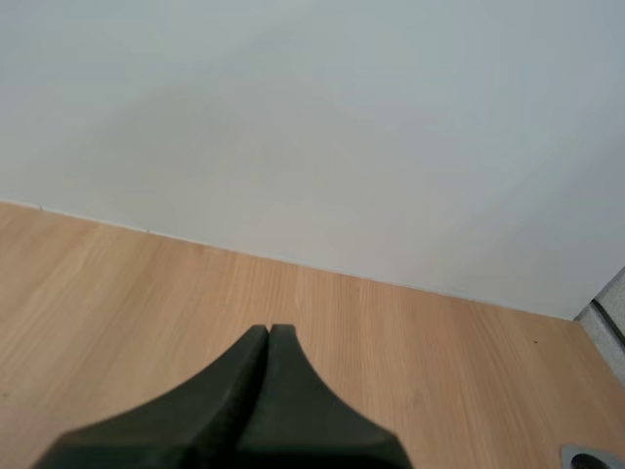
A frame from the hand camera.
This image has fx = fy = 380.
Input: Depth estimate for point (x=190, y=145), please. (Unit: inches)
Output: 16.1in.
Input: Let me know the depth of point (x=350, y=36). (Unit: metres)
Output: 0.330m.
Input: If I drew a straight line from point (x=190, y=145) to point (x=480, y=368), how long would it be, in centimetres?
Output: 41.7cm.
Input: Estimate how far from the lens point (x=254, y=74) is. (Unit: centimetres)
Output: 35.7cm.
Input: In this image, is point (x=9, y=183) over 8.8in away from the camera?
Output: Yes.
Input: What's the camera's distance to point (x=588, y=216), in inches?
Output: 16.8in.
